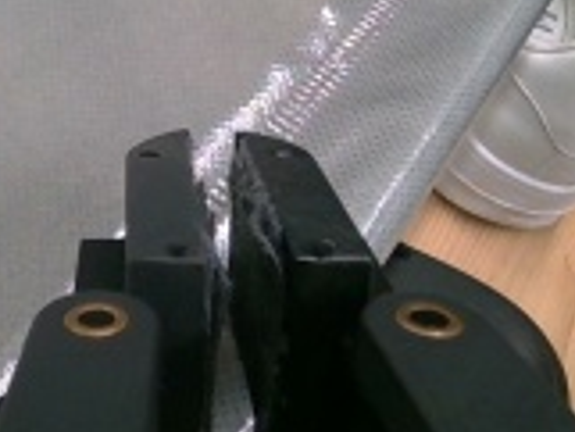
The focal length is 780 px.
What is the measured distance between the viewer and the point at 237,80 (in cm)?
15.4

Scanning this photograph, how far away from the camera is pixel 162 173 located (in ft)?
0.313

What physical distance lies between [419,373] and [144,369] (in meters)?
0.023

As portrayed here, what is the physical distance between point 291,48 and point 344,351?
0.093m

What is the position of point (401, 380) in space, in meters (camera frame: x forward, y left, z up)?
(0.068, -0.009, -0.014)

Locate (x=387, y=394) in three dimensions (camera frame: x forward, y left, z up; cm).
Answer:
(7.0, -0.8, -1.5)

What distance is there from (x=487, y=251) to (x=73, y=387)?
35.3 cm

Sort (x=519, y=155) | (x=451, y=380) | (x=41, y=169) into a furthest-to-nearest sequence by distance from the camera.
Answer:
(x=519, y=155) > (x=41, y=169) > (x=451, y=380)

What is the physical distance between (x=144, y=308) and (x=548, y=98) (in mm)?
298

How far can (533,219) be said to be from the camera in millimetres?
395

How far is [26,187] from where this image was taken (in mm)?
123

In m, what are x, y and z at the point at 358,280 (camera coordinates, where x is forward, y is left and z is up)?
(0.081, -0.007, -0.006)

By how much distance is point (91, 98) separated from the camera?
138mm

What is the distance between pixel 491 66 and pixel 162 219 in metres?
0.082

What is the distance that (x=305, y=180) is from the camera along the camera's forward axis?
9.7cm

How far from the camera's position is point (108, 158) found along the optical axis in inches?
5.24

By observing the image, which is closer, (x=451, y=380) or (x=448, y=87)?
(x=451, y=380)

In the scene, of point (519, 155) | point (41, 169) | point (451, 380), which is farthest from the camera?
point (519, 155)

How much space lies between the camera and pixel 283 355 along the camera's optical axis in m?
0.083

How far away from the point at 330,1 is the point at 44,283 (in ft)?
0.300

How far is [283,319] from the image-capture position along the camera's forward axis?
8.2 cm

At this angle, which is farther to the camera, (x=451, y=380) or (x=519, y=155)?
(x=519, y=155)
